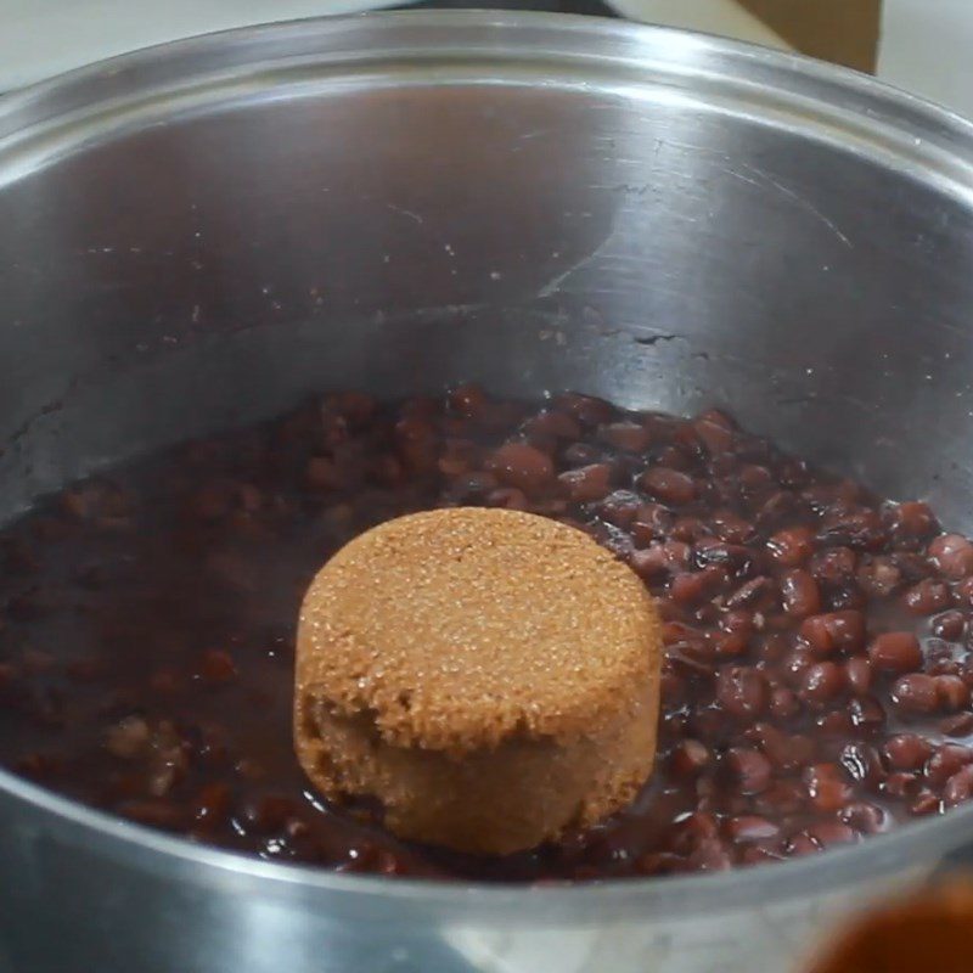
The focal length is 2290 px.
Input: Range to the point at <484, 821>? Tell me briefly.
Output: 14.6 inches or so.
Input: distance from camera to the red bean at <521, 467>? Tell me briefly.
Output: About 17.6 inches from the camera.
Input: Could you check which is nearer to the camera, the point at <328, 389> or the brown sugar cake at <477, 676>? Tell me briefly.
Output: the brown sugar cake at <477, 676>
Input: Is the point at <808, 451> in front of the point at <618, 771>, as seen from the camera?
Output: No
Input: Work out how far the red bean at <521, 467> is from the brown sugar cake at <477, 676>. Tell me briefly.
Output: About 3.5 inches.
Input: Give an estimate of the distance between the point at <328, 389> and the point at <484, 821>. Tell me briefly.
Output: Looks like 5.0 inches.
